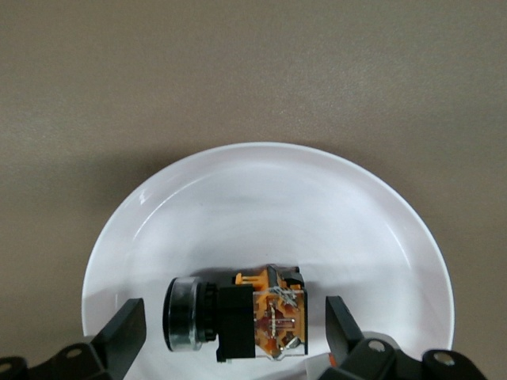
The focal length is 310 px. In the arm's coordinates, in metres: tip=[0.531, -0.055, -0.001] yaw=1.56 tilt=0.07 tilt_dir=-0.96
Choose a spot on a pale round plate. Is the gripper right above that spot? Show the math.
Pale round plate: at (252, 205)
Going straight down, the gripper lands at: (235, 302)
Offset right in the image ≈ 0.009 m
Offset up in the image ≈ 0.053 m
Image right, in the arm's axes = (cos(yaw), sin(yaw)) = (cos(1.56), sin(1.56)) = (0.011, 1.000)
Image up, in the arm's axes = (-sin(yaw), cos(yaw)) = (-1.000, 0.011)
Move = offset right × image right + offset up × image up = 0.009 × (0.011, 1.000) + 0.053 × (-1.000, 0.011) = (-0.053, 0.010) m
New position = tip + move = (0.531, -0.055) + (-0.053, 0.010) = (0.478, -0.045) m
Length of the move = √((-0.053)² + 0.010²) = 0.054 m
Lined up (within 0.02 m)? 0.054 ≥ 0.02, so no
